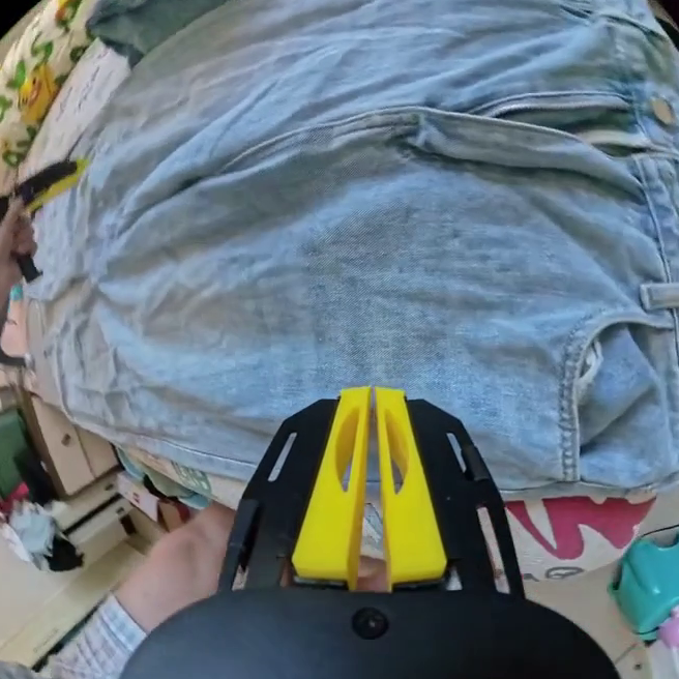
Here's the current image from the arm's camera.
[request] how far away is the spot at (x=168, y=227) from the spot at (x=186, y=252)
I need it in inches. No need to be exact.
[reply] 1 inch or so.
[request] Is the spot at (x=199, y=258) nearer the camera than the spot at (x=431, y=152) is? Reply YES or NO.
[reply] NO.
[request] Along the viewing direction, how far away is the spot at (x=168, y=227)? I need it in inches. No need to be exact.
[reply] I'd estimate 8 inches.
